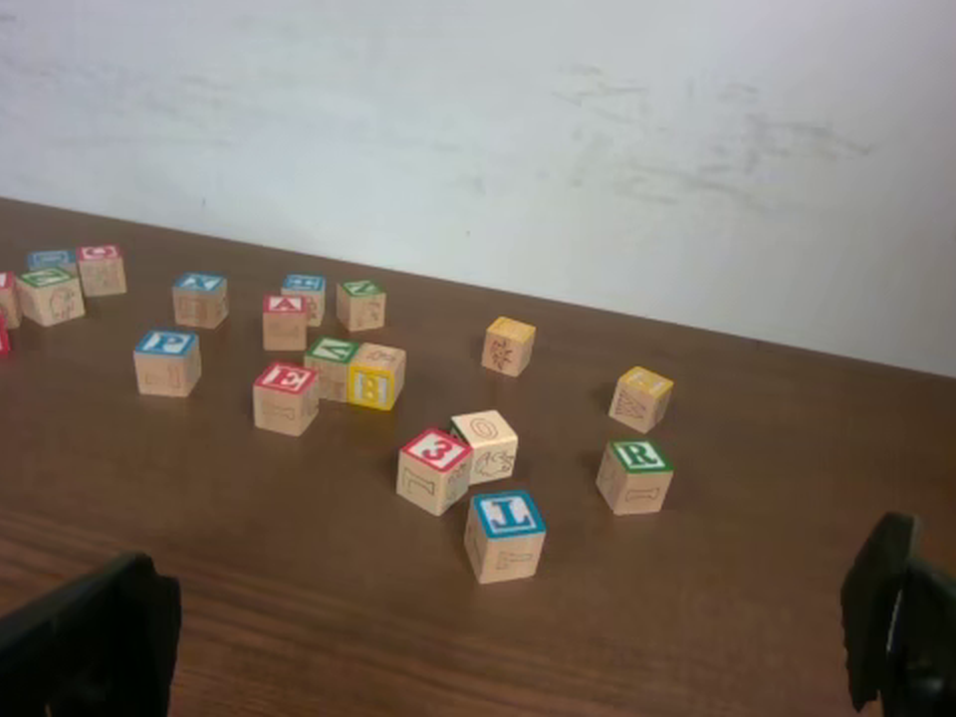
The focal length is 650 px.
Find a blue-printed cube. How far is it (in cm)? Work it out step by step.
Location: (164, 357)
Endpoints: (167, 331), (167, 395)
Size in pixels = 395 - 331 = 64 px
Physical size ≈ 4.0 cm
Depth = focal length * physical size / size in pixels = 650 * 4.0 / 64 = 40.6 cm
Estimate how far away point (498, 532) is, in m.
0.303
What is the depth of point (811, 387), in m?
0.550
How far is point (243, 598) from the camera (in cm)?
29.0
